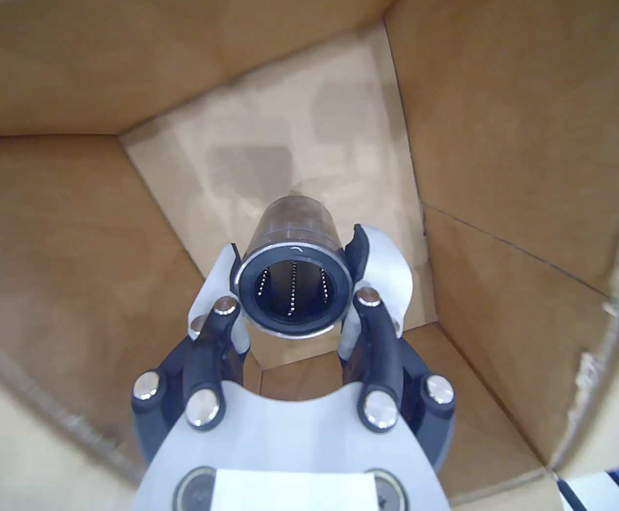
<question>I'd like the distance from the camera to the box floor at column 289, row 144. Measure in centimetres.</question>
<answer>17.9</answer>
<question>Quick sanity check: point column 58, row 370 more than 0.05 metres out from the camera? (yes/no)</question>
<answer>yes</answer>
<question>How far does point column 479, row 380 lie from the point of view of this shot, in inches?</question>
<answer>8.0</answer>
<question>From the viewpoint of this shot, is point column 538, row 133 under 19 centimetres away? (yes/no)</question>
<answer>yes</answer>
